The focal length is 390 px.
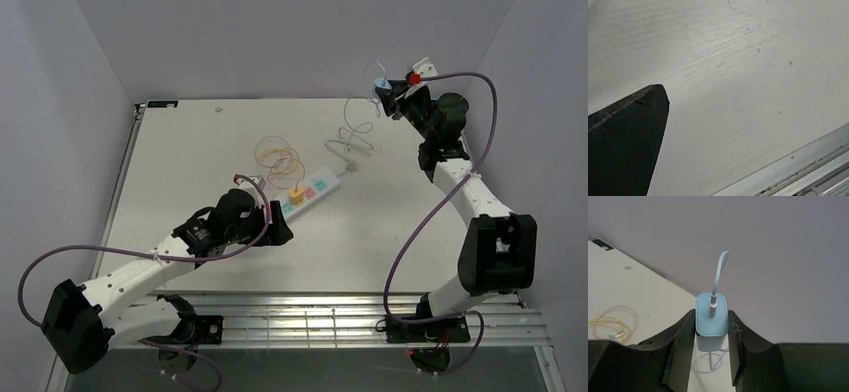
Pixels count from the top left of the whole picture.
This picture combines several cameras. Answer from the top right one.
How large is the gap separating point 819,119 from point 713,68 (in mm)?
100

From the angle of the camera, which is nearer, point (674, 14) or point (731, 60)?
point (674, 14)

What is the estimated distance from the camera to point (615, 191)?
11.8cm

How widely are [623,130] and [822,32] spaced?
206mm

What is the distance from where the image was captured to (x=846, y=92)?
310 mm

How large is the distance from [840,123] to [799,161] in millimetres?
46

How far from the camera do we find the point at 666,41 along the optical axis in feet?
0.823

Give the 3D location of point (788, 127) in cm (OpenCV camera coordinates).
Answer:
(5.3, 2.2, 29.9)

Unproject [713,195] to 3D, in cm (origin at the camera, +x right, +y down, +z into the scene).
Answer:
(-0.2, 6.9, 29.5)

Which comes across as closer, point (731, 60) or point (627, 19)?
point (627, 19)

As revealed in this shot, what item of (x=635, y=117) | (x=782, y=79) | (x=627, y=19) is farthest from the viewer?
(x=782, y=79)

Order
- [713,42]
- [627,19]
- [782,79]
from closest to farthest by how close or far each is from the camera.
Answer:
[627,19], [713,42], [782,79]

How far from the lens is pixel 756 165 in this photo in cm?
29.8

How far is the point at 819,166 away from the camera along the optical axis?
1.066 feet

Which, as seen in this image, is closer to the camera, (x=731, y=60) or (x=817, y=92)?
(x=731, y=60)

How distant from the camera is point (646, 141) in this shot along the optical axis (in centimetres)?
13.9

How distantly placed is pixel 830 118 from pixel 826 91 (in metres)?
0.024

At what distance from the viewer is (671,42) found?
9.91 inches

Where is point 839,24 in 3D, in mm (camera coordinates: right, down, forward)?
(93, -56, 291)

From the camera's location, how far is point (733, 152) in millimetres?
288

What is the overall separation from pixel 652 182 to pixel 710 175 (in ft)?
0.129

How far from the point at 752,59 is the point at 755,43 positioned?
11 mm

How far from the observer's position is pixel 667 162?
273 millimetres
